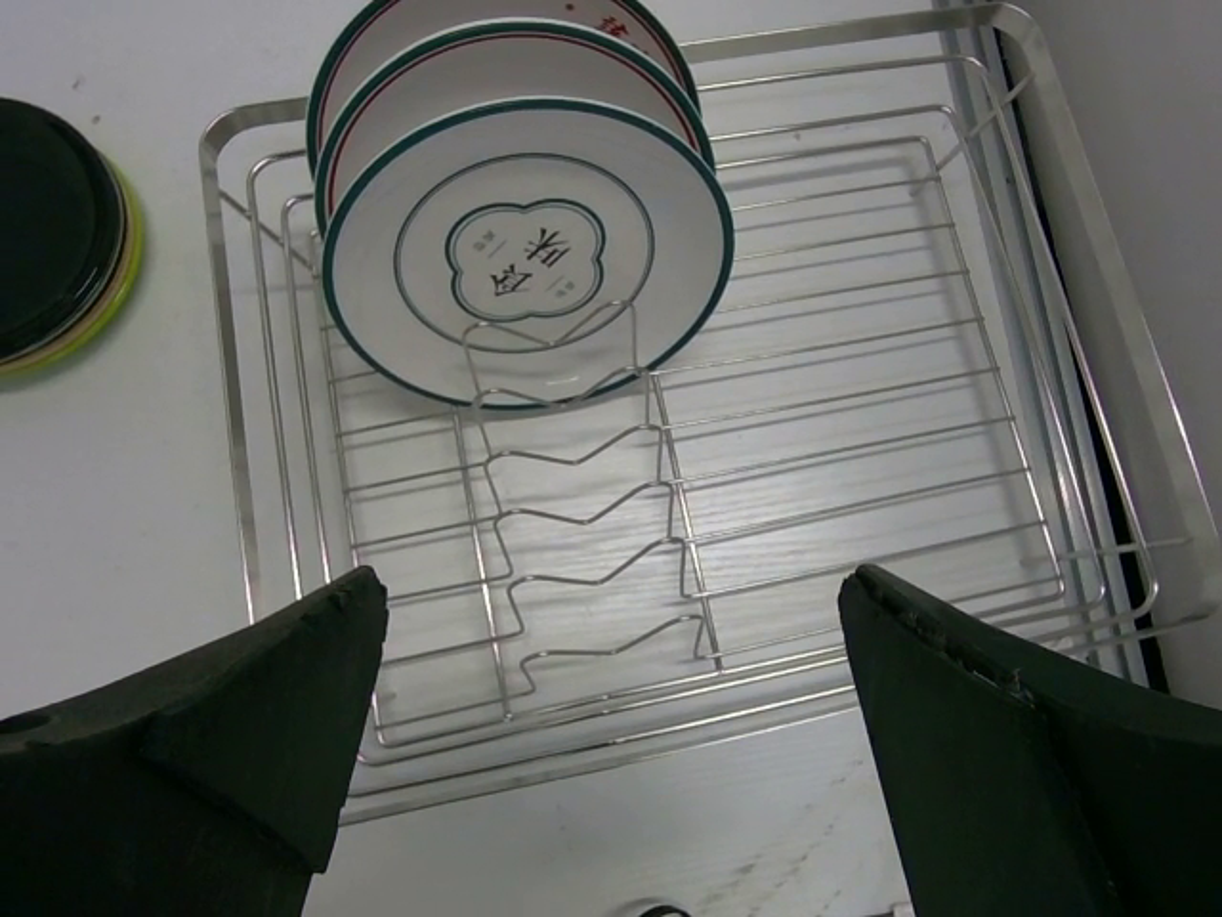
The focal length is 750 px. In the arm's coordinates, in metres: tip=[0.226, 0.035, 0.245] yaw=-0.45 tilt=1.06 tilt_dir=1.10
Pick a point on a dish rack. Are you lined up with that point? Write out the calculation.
Dish rack: pixel (613, 572)
Going straight down, the gripper lands at: (595, 611)
Offset right in the image ≈ 0.009 m
Offset up in the image ≈ 0.020 m
Image right, in the arm's axes = (cos(yaw), sin(yaw)) = (cos(-0.45), sin(-0.45)) = (0.900, -0.435)
Image up, in the arm's axes = (-sin(yaw), cos(yaw)) = (0.435, 0.900)
Move = offset right × image right + offset up × image up = 0.009 × (0.900, -0.435) + 0.020 × (0.435, 0.900) = (0.017, 0.014) m
New position = tip + move = (0.226, 0.035) + (0.017, 0.014) = (0.243, 0.049) m
Length of the move = √(0.017² + 0.014²) = 0.022 m
Lined up (within 0.02 m)? 0.022 ≥ 0.02, so no
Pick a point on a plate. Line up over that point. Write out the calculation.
Plate: pixel (524, 214)
Going straight down, the gripper lands at: (595, 611)
Offset right in the image ≈ -0.031 m
Offset up in the image ≈ 0.161 m
Image right, in the arm's axes = (cos(yaw), sin(yaw)) = (cos(-0.45), sin(-0.45)) = (0.900, -0.435)
Image up, in the arm's axes = (-sin(yaw), cos(yaw)) = (0.435, 0.900)
Move = offset right × image right + offset up × image up = -0.031 × (0.900, -0.435) + 0.161 × (0.435, 0.900) = (0.042, 0.158) m
New position = tip + move = (0.226, 0.035) + (0.042, 0.158) = (0.268, 0.193) m
Length of the move = √(0.042² + 0.158²) = 0.163 m
Lined up to begin with (within 0.02 m)? 0.163 ≥ 0.02, so no
